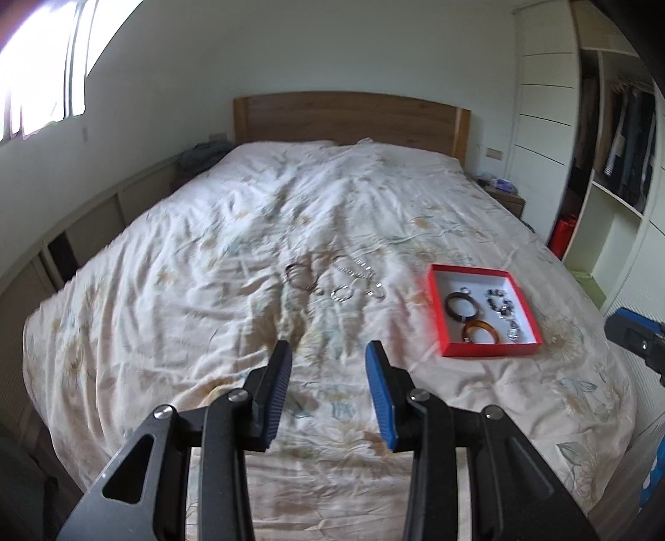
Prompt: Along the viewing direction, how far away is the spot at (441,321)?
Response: 15.6 in

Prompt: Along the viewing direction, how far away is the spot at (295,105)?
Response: 62.3 in

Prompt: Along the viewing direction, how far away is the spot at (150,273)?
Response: 19.7 in

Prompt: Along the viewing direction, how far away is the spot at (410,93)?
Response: 58.6 in

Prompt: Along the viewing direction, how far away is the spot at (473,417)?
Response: 2.6 in

